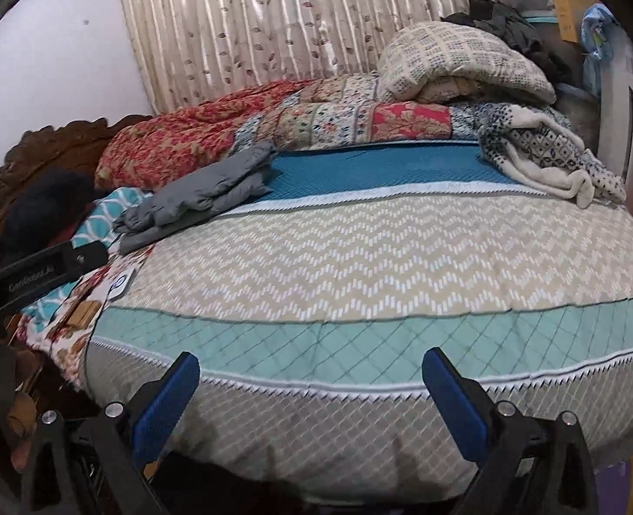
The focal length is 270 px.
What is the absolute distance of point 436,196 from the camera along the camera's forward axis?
1.532 ft

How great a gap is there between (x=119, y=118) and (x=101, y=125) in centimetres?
18.3

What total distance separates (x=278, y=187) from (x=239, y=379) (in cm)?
49.4

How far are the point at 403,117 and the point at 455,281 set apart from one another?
22.89 inches

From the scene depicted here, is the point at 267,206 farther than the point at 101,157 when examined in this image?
No

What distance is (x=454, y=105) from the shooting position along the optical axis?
2.223ft

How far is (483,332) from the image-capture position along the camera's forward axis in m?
0.24

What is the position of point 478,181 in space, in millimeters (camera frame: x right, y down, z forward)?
(344, -168, 479)

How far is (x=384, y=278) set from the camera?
33.8 cm

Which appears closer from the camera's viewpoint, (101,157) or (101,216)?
(101,216)

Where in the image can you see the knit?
(542, 160)

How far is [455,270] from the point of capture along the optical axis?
12.46 inches

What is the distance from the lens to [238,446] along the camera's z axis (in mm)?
204

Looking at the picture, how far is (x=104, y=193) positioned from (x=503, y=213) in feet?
4.33

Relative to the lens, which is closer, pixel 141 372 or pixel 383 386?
pixel 383 386

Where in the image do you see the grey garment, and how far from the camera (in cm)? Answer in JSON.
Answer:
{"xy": [202, 195], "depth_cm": 59.0}

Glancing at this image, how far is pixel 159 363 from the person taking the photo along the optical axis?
29.4 cm

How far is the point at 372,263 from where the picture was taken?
36.7 centimetres

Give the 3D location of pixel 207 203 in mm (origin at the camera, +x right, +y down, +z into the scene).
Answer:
(-254, -130, 587)
